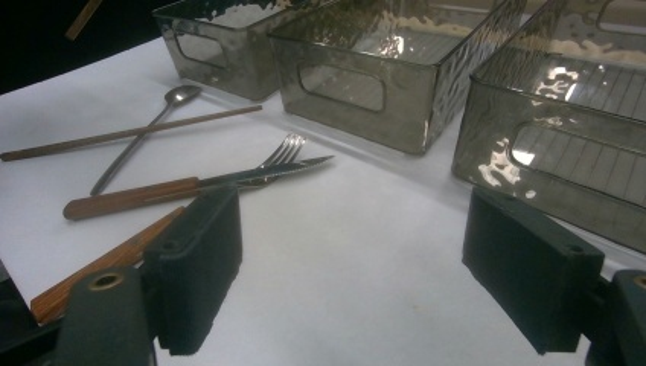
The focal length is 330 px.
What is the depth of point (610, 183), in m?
0.223
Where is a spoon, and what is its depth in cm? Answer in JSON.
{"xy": [180, 95], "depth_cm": 37.1}
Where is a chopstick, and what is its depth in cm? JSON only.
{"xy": [43, 150], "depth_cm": 31.3}
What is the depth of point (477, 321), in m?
0.170
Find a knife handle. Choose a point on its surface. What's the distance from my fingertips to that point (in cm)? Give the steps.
Where the fingertips would meet: pixel (348, 202), depth ≈ 11.2 cm
Knife handle: pixel (99, 205), depth ≈ 24.3 cm
Forward = object depth − fingertip depth = 24.3 − 11.2 = 13.1 cm
Right of the fingertips ≈ -17.3 cm
Down from the fingertips ≈ 1.0 cm
Straight-line distance = √(forward² + right² + down²) = √(13.1² + (-17.3)² + 1.0²) = 21.7 cm
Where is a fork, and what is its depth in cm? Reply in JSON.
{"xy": [288, 150], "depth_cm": 28.6}
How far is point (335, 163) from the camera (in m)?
0.269
